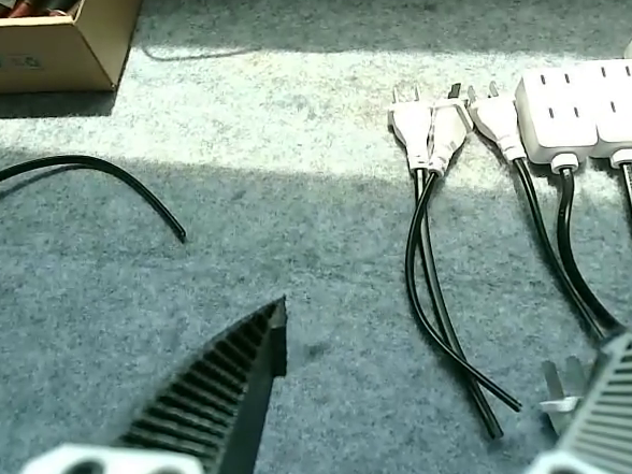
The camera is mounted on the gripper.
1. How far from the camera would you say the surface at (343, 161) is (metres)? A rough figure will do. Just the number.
0.26
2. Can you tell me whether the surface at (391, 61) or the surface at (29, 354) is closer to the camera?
surface at (29, 354)
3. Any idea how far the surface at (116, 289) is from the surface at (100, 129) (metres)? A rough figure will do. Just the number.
0.10
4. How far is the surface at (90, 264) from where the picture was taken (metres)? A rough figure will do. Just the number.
0.24
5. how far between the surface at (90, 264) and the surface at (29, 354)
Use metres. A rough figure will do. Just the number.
0.05
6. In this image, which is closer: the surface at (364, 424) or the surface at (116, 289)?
surface at (364, 424)
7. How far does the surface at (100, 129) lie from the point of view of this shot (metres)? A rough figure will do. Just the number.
0.28
